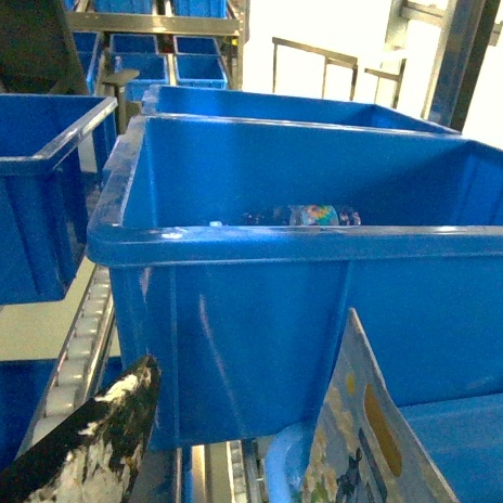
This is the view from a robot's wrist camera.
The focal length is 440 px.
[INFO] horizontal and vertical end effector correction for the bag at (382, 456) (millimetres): right 24, then down 96
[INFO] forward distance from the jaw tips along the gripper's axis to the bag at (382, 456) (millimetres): 46
